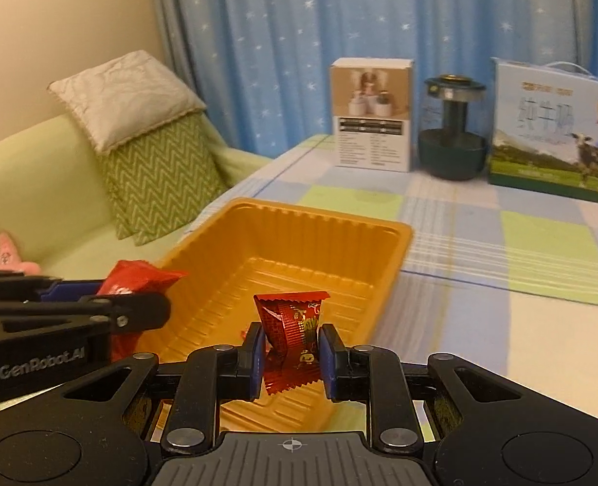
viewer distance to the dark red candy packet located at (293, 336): 13.7 centimeters.
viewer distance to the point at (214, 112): 142.0 centimeters.
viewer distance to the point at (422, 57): 78.0 centimeters.
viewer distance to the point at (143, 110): 105.4 centimeters.
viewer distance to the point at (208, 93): 138.5 centimeters.
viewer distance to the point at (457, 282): 36.3 centimeters.
